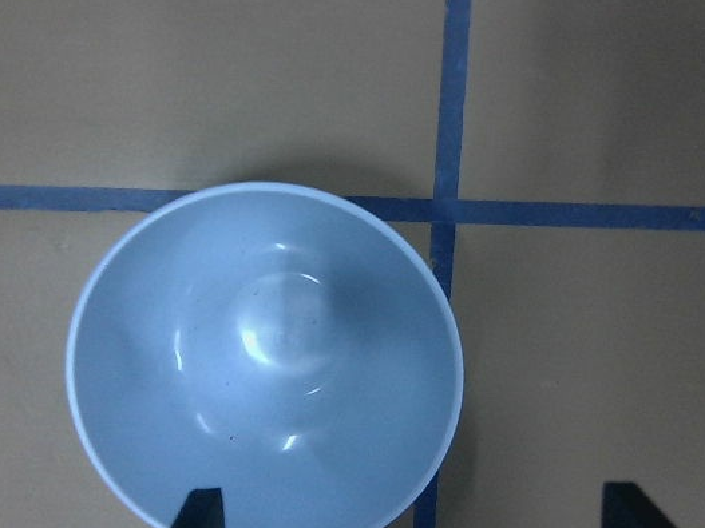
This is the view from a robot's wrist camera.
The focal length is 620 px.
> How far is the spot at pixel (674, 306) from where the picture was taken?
258 mm.
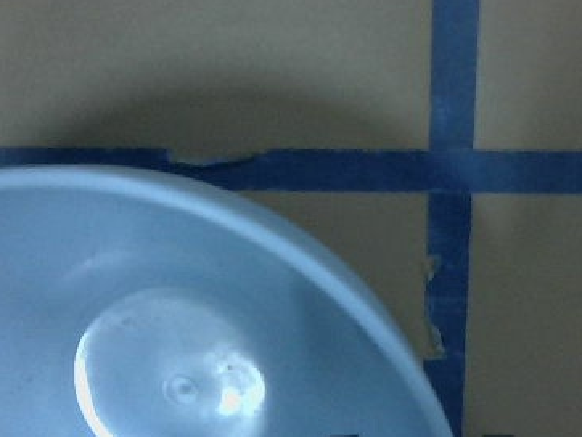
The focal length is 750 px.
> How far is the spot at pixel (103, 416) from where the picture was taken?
187 mm.
